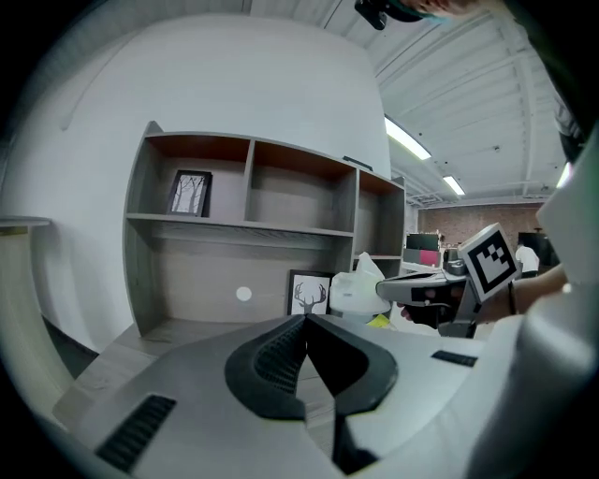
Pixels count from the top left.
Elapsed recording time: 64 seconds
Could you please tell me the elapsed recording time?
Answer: 64 seconds
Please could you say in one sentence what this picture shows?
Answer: It shows a gripper's view of a grey wooden shelving unit holding framed pictures, with another hand-held device on the right.
Check whether the distance from the camera to the spot at column 183, row 228 exceeds 500 millimetres.
Answer: nope
Which of the spot at column 414, row 186 or the spot at column 353, row 275 is the shorter distance from the camera?
Answer: the spot at column 353, row 275
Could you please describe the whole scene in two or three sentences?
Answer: A wide-angle view looks past a gripper with black fingers toward a grey wooden shelving unit against a white wall. Two framed pictures stand on the unit, and a hand-held device with a black-and-white square marker is on the right. Behind it is a larger room with ceiling lights, a brick wall and a person in a light top.
In this photo, does the point at column 360, row 289 lie less than 400 millimetres from the point the shot was taken from?
Answer: yep
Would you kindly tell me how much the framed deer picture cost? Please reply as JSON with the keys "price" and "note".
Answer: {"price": null, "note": "The price can't be told from the photo."}
